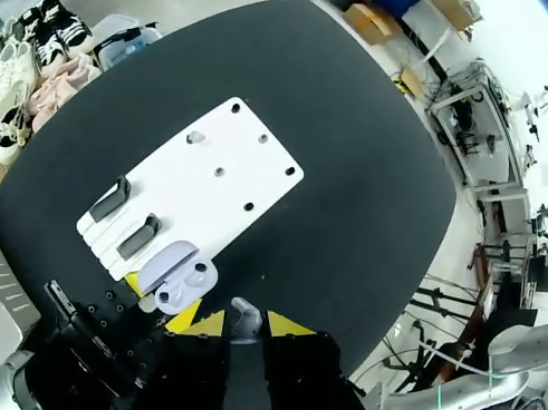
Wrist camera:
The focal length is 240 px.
The camera is separated from the spot at pixel (x=348, y=108) by 405mm.
The scene depth at the spot at pixel (x=200, y=168) is 297mm.
From the viewpoint of this photo, the spot at pixel (x=208, y=119) is 308mm away.
The camera is separated from the spot at pixel (x=364, y=78) by 436mm.
The range from the camera to the spot at pixel (x=82, y=75) is 384mm.
The distance between the lens and the spot at pixel (x=64, y=325) is 103mm.
